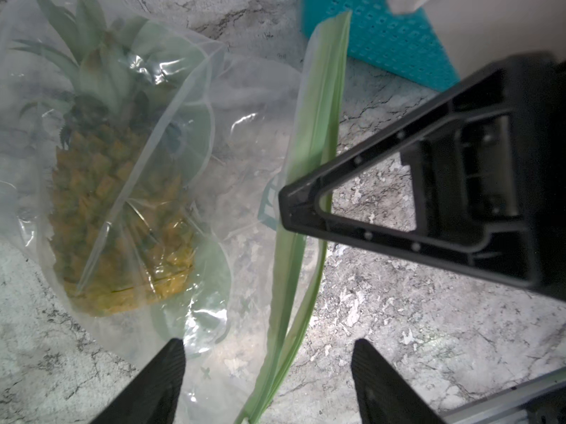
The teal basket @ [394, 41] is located 11 in from the end effector's fingertips.
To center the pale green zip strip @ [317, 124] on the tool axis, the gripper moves 1 in to the right and 3 in up.
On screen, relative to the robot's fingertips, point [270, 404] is lower.
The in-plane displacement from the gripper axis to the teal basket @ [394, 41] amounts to 5 in to the right and 5 in up.
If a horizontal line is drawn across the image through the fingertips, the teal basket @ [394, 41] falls above it.
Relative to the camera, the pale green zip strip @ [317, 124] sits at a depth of 4 in.
